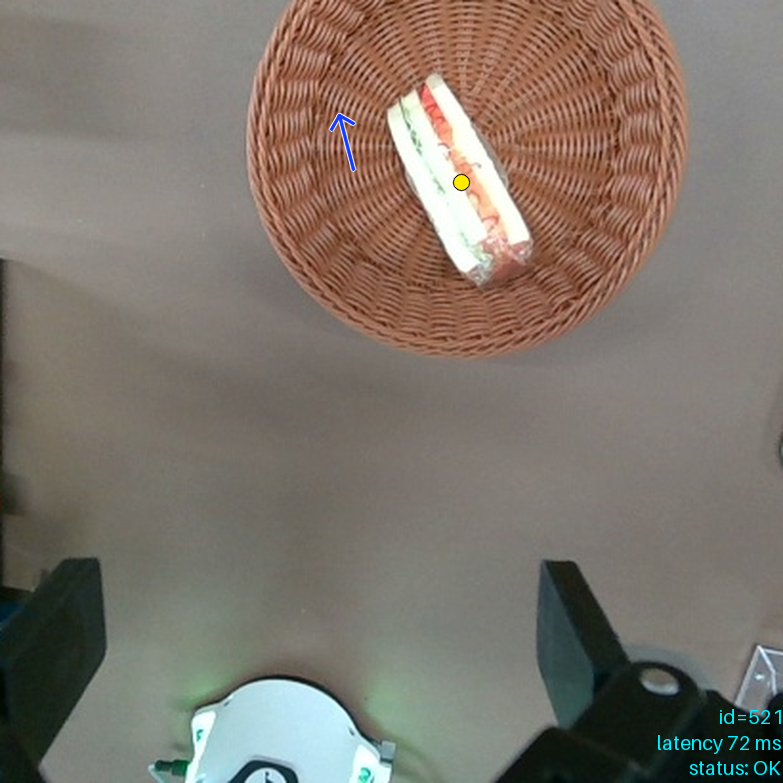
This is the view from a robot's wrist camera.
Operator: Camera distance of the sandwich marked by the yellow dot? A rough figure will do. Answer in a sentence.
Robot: It's 465 mm away.
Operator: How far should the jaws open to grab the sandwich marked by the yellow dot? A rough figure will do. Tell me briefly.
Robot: About 51 mm.
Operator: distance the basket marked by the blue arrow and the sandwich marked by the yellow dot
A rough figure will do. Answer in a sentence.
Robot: It's about 129 mm.
